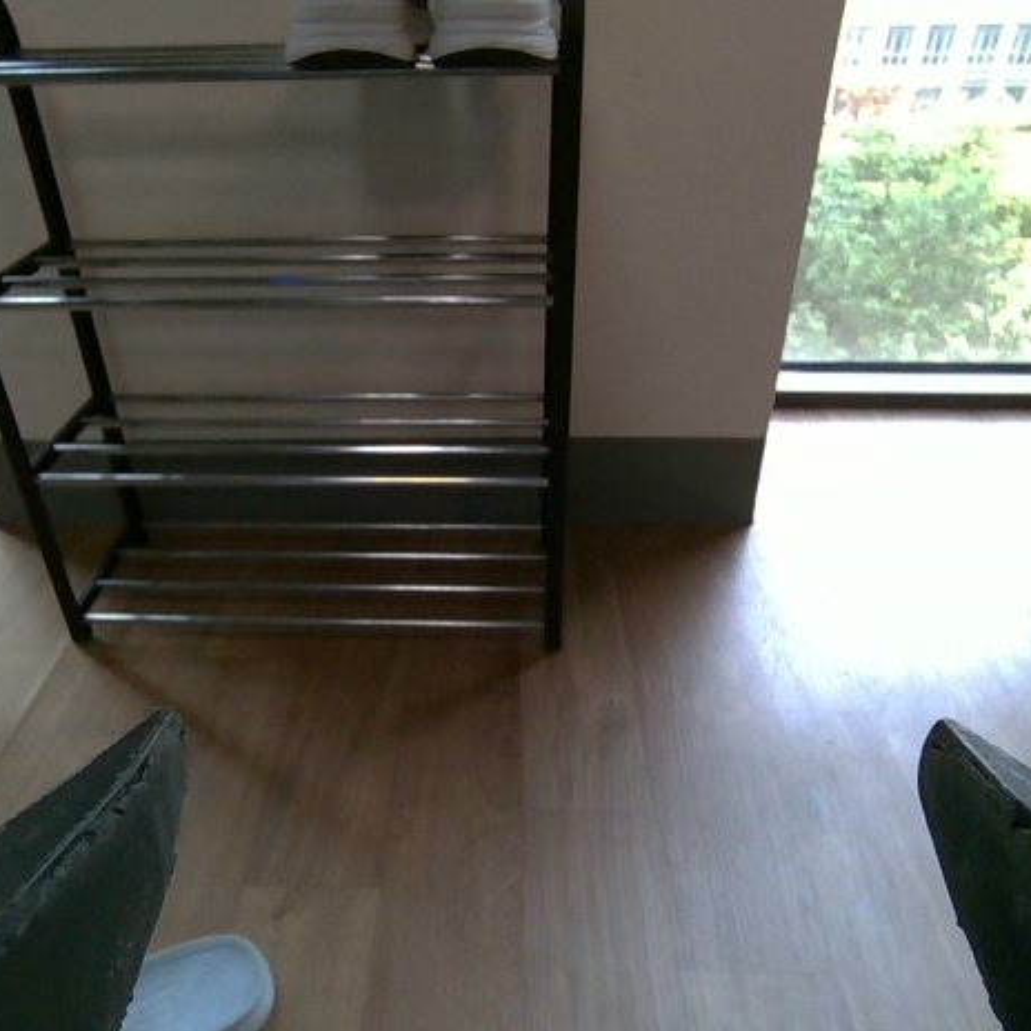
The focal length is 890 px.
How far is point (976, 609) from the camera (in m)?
0.952
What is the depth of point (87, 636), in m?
0.914
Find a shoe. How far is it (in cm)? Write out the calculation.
Location: (509, 43)
Edge pixels: (434, 33), (554, 33)
Apparent size = 554 - 434 = 120 px
Actual size ≈ 8.0 cm
Distance from the camera = focal length · actual size / apparent size = 890 · 8.0 / 120 = 59.3 cm
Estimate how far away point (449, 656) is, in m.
0.890
